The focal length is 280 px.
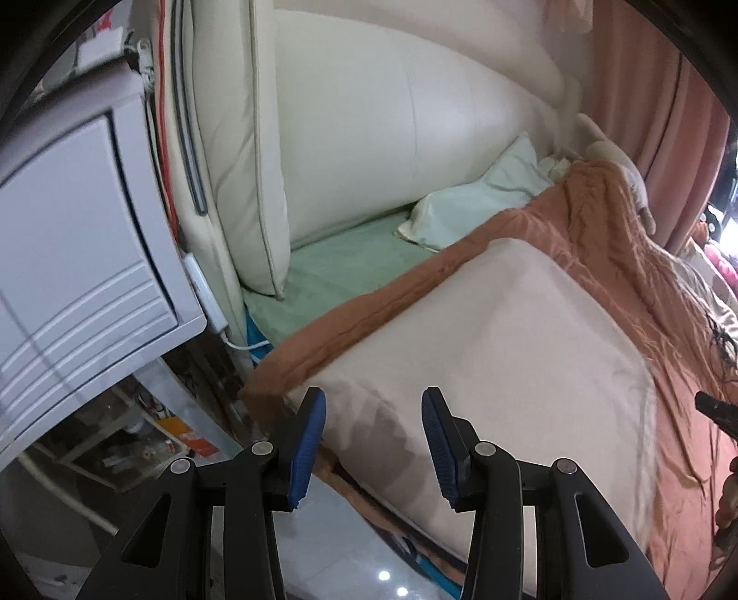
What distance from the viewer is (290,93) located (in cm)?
24.5

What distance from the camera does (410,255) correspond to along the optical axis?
46.9 cm

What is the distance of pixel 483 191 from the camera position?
56.2cm

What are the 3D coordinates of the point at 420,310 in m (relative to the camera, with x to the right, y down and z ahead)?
(0.039, -0.008, 0.220)

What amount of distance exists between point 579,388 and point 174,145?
0.426 meters

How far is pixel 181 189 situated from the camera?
0.219 m

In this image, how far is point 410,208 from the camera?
0.546 m

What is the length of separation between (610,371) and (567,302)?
0.093 meters

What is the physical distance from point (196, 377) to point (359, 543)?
0.517 metres

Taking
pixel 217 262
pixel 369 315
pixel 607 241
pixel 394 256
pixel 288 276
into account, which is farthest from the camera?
pixel 607 241

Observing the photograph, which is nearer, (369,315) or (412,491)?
(412,491)

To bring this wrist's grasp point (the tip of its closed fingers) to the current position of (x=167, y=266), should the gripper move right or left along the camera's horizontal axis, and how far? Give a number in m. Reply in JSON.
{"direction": "left", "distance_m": 0.110}

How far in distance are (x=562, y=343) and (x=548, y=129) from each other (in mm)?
1089

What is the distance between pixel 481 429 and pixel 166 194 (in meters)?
0.337

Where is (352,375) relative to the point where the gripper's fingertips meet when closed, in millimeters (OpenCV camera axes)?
(-11, -1, 43)

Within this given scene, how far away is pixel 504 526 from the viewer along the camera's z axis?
0.148 ft

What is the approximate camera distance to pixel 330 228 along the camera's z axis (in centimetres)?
43.0

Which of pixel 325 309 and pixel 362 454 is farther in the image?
pixel 325 309

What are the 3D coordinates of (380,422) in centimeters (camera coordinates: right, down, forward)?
(0.6, 5.7, 15.3)

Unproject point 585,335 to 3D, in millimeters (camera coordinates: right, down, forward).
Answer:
(222, 15, 232)

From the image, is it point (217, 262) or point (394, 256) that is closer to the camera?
point (217, 262)

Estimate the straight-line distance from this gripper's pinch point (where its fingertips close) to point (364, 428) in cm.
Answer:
3.4

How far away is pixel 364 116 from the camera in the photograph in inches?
12.88

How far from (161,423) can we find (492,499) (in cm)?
60.0

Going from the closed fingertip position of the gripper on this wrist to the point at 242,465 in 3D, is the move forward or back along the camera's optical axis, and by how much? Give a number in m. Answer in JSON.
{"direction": "back", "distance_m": 0.063}

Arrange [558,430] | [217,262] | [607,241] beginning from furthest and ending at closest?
[607,241]
[217,262]
[558,430]

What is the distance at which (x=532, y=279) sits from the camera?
0.272m
